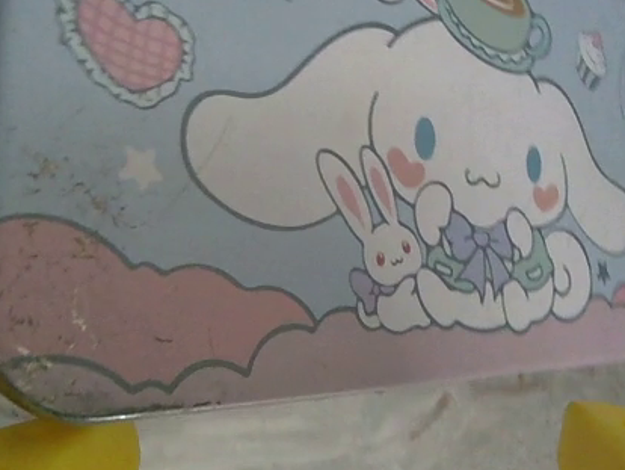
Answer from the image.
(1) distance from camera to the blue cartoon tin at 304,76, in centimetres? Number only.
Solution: 9.6
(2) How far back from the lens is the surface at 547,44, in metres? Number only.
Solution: 0.133
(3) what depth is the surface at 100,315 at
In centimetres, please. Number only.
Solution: 7.6
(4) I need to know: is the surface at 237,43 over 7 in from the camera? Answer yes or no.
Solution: no
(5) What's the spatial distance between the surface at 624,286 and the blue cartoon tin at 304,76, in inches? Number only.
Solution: 4.0
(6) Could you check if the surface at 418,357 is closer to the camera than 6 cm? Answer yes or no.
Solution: no
